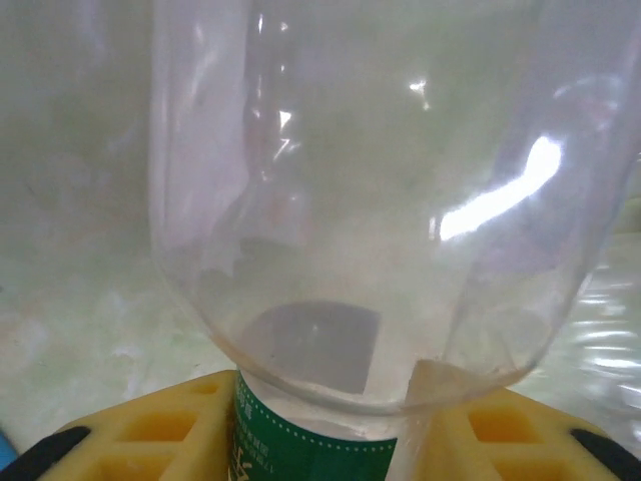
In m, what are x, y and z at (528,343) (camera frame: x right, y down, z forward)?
(0.099, 0.049, 0.186)

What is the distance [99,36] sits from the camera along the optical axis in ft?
0.559

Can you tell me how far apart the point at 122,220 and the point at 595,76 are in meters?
0.227

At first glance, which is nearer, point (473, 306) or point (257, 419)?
point (257, 419)

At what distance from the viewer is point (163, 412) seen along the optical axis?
71 mm

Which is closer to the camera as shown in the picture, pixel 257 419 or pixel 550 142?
pixel 257 419

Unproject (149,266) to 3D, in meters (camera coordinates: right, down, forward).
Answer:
(-0.077, 0.012, 0.176)

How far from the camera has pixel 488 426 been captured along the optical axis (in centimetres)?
7.1

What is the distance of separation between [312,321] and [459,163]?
9.8 cm

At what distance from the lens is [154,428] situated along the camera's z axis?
0.236ft

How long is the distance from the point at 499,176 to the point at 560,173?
3.0 centimetres

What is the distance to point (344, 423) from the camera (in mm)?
61

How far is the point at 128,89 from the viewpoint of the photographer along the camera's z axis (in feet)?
0.565

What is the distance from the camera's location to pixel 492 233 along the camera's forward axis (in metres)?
0.183

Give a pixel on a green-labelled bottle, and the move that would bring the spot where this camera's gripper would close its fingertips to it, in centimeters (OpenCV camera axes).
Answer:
(341, 199), offset (0.8, -4.8, 8.4)

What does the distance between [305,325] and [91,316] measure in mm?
97

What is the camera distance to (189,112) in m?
0.174
